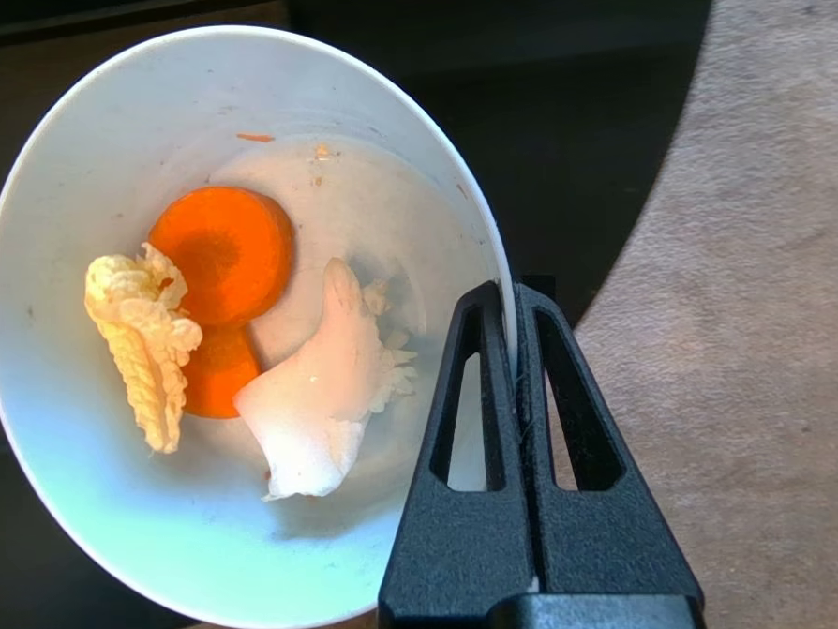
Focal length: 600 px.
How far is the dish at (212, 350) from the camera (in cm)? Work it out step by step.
True span ~ 12.0 cm
Endpoints: (96, 560), (370, 69)
Span in the image = sqrt((370 - 96)**2 + (560 - 69)**2) = 562 px
Depth = focal length * true span / span in the image = 600 * 12.0 / 562 = 12.8 cm
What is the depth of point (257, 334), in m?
0.169
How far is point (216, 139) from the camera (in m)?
0.154
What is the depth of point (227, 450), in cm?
16.9
